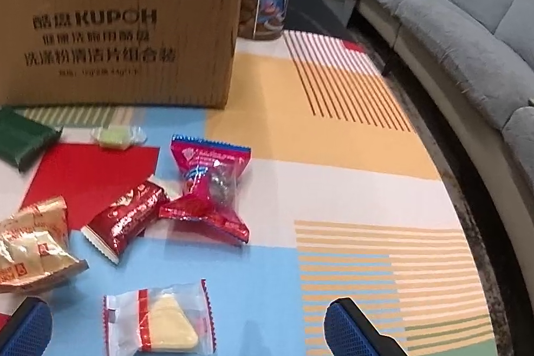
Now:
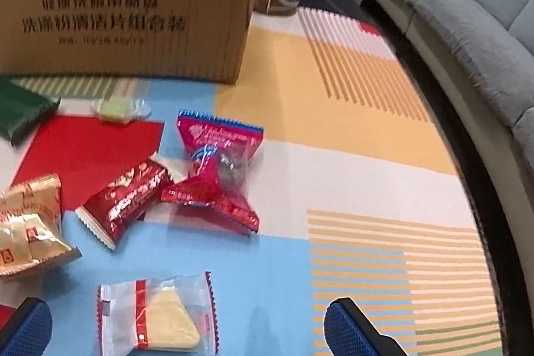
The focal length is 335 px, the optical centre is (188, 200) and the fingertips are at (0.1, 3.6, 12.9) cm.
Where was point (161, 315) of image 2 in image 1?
[162, 319]
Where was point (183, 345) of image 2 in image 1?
[183, 346]
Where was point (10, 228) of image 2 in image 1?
[23, 244]
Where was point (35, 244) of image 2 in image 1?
[46, 258]
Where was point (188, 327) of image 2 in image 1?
[187, 329]
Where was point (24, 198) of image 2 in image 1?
[34, 217]
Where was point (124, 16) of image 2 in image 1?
[119, 49]
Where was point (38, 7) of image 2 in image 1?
[39, 42]
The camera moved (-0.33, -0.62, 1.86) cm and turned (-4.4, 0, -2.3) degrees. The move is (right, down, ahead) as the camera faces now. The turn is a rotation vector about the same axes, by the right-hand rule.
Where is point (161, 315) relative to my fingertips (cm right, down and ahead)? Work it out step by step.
Match in image 1: (162, 319)
Lens distortion: small
Without the rotation = (162, 319) rotated by (4.4, 0, 2.3) degrees = (158, 290)
Parallax in y = 290 - 315 = -25 px
Pixels from centre = 290 - 200 = 90 px
Depth = (focal length * move down - pixels from centre * move ahead) / parallax = (335 * (-0.62) - 90 * 1.86) / (-25) = (-207.7 - 167.4) / (-25) = -375.1 / (-25) = 15.0 cm
Right of the camera: about -1.2 cm
Down from the camera: about 5.4 cm
From the fingertips = (right, down, depth) - fingertips = (-1.2, 5.4, 15.0) - (0.1, 3.6, 12.9) = (-1.3, 1.8, 2.1) cm
If I closed now, would that point be between the fingertips? no
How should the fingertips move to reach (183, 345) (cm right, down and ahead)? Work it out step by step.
Match in image 1: (183, 346)
Lens distortion: small
Without the rotation = (183, 346) rotated by (4.4, 0, 2.3) degrees = (178, 316)
Parallax in y = 316 - 345 = -29 px
Pixels from centre = 316 - 200 = 116 px
Depth = (focal length * move down - pixels from centre * move ahead) / parallax = (335 * (-0.62) - 116 * 1.86) / (-29) = (-207.7 - 215.76) / (-29) = -423.46 / (-29) = 14.6 cm
Right of the camera: about -0.2 cm
Down from the camera: about 6.8 cm
From the fingertips = (right, down, depth) - fingertips = (-0.2, 6.8, 14.6) - (0.1, 3.6, 12.9) = (-0.3, 3.2, 1.7) cm
If I closed now, would that point be between the fingertips? no
